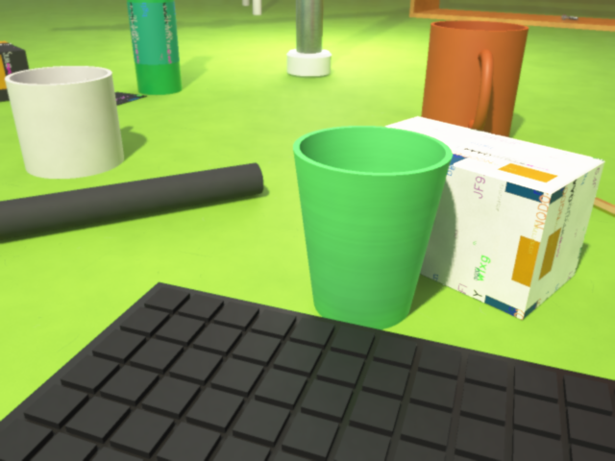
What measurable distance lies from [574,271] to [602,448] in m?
0.152

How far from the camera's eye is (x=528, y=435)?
19.5cm

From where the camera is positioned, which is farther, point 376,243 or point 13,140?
point 13,140

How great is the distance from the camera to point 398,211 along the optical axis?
0.782 feet

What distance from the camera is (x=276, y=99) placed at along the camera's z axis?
2.377ft

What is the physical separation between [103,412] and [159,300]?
74 mm

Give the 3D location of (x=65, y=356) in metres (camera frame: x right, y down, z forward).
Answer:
(-0.113, 0.059, 0.256)

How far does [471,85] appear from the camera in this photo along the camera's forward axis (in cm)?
50.6

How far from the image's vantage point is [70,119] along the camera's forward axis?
44.1 centimetres

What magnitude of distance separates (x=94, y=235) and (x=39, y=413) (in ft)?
0.598

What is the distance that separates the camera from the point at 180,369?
0.224m

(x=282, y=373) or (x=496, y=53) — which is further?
(x=496, y=53)

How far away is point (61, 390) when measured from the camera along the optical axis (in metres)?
0.212

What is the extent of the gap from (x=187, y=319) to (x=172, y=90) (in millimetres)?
556

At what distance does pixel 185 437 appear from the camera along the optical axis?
0.192m

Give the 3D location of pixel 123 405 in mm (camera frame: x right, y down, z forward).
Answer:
(-69, 66, 206)
